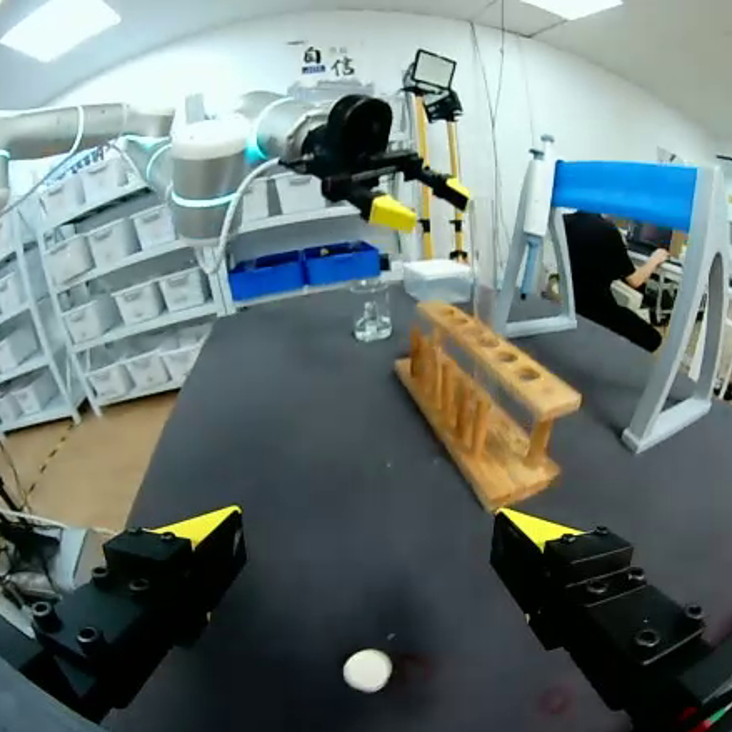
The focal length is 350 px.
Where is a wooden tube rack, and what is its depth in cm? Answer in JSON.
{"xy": [502, 459], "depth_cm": 26.7}
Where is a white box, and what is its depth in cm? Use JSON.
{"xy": [114, 240], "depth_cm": 149.5}
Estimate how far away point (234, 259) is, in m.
2.19
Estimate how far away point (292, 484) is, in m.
0.29
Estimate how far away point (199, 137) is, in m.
0.30
